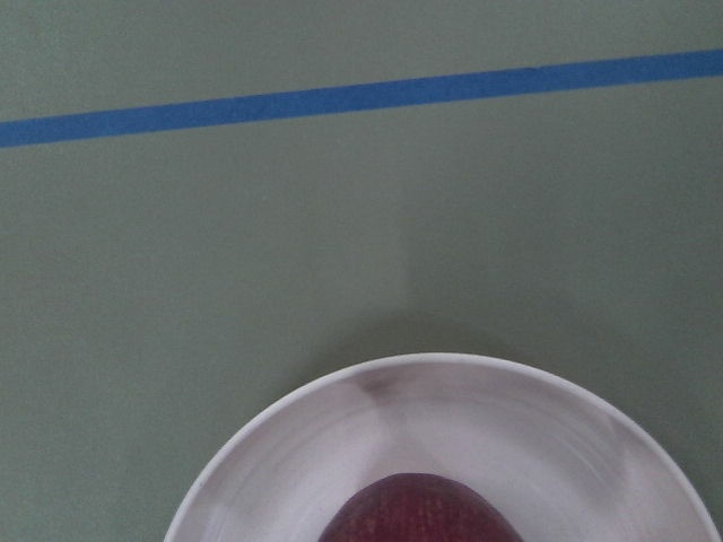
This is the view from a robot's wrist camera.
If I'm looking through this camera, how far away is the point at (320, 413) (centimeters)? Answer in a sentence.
I'd estimate 19.1 centimetres.
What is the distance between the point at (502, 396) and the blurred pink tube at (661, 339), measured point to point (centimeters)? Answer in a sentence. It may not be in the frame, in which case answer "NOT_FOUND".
NOT_FOUND
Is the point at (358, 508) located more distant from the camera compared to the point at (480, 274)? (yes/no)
No.
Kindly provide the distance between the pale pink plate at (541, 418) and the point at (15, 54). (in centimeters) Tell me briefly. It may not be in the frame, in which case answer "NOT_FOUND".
Looks like 24.9 centimetres.
